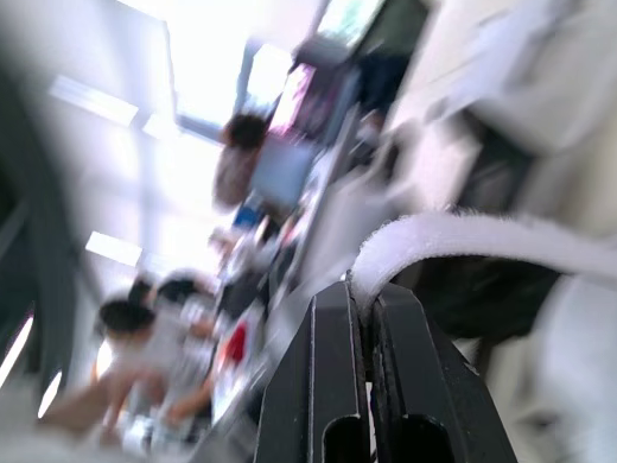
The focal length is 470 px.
Question: How far would I have to move to get from the spot at column 374, row 289 to the spot at column 554, row 39 in a straight line (meters)? Roughly is fine.
Answer: 0.20 metres

Question: please estimate depth for the spot at column 386, row 384
[meters] Roughly is fine.
Answer: 0.07 metres

Question: Ranking the spot at column 374, row 289 and the spot at column 554, row 39 by distance from the camera, which comes out farther?
Answer: the spot at column 554, row 39

Question: Estimate depth: the spot at column 396, row 254. [meters] Roughly is fine.
Answer: 0.09 metres

Question: What's the range from the camera to the spot at column 350, row 324 (meters)? Roughly is fine.
Answer: 0.08 metres

Question: Where along the depth axis is the spot at column 326, row 327, counting from the camera (meters)? Roughly is fine.
Answer: 0.07 metres

Question: depth of the spot at column 310, row 333
[meters] Roughly is fine.
Answer: 0.08 metres

